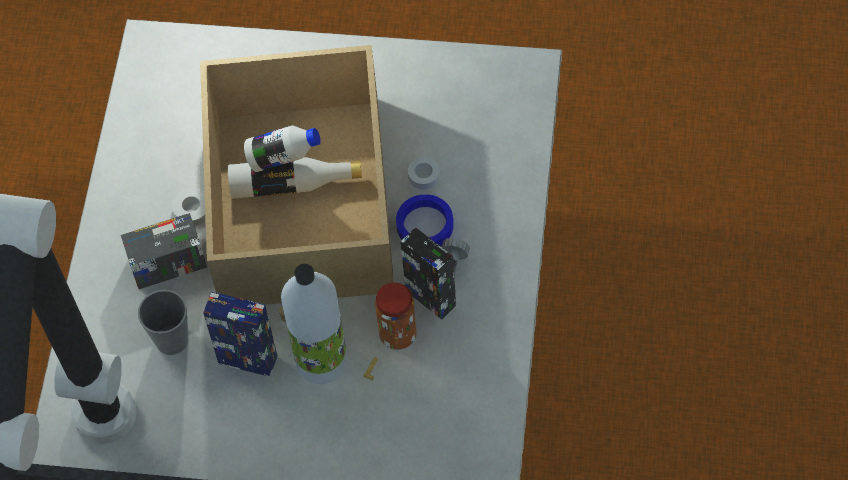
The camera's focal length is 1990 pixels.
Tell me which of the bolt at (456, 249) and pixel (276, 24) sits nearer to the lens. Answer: The bolt at (456, 249) is closer.
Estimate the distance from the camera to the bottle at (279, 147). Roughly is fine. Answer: 11 feet or so.
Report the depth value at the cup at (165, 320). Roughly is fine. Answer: I'd estimate 11 feet.
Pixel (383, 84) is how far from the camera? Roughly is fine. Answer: About 12 feet.
